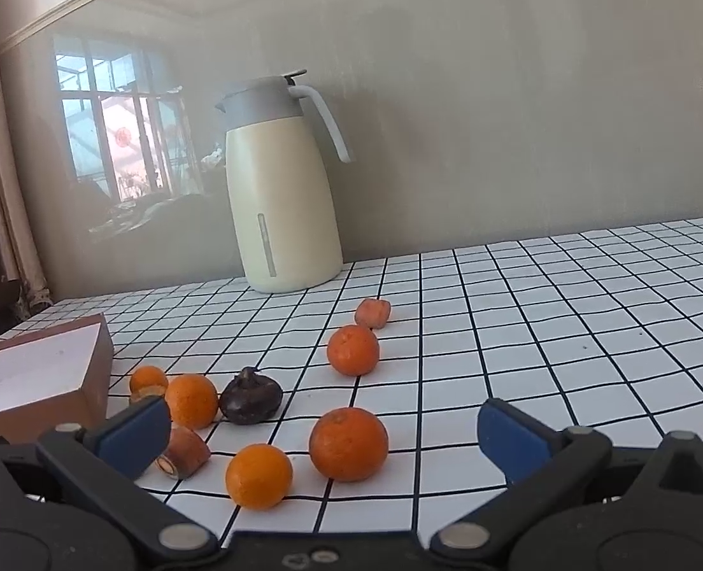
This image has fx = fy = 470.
| farther from camera (pixel (647, 262) vs pixel (398, 162)) | Pixel (398, 162). |
| more distant of pixel (686, 238) / the checked tabletop at pixel (593, 341) | Pixel (686, 238). |
| pixel (611, 420) depth estimate | 23.8 centimetres. |
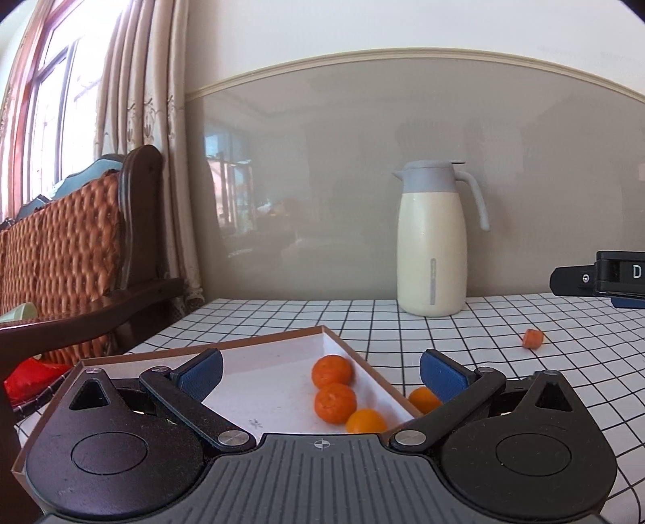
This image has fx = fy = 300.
| farther from camera (the small orange fruit at pixel (533, 337) vs the cream thermos jug at pixel (432, 237)) | The cream thermos jug. |
| more distant of pixel (517, 350) / pixel (396, 169) | Pixel (396, 169). |
| pixel (255, 399) depth estimate | 30.0 centimetres. |
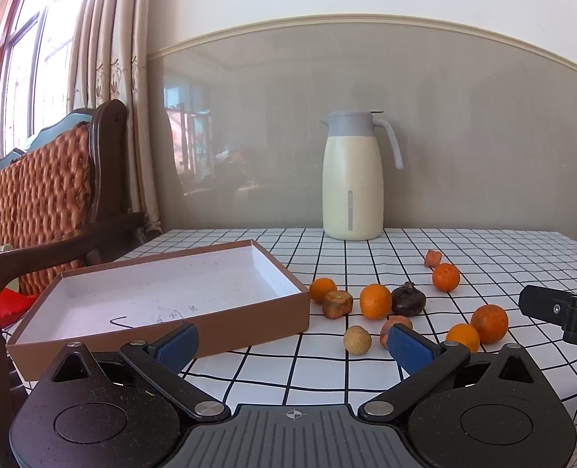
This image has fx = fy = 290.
| farther from camera (the thermos jug at pixel (352, 177) vs the brown box at pixel (233, 325)) | The thermos jug. |
| more distant of pixel (399, 244) / pixel (293, 111) | Pixel (293, 111). |
| pixel (484, 53) depth estimate | 52.4 centimetres. |
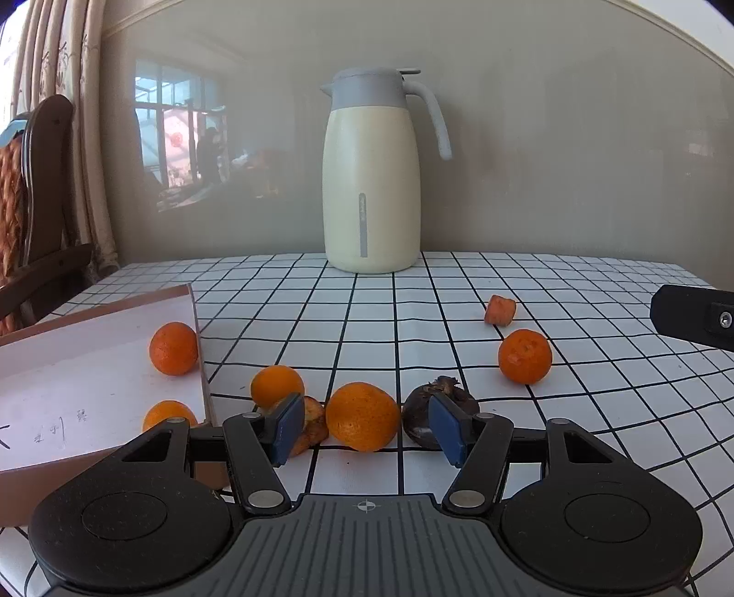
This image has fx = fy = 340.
| farther from camera (pixel (639, 235) vs pixel (588, 308)) | Pixel (639, 235). |
| more distant of the box at pixel (92, 368) / the counter at pixel (597, 413) | The box. |
| pixel (146, 123) depth estimate | 47.6 centimetres. |
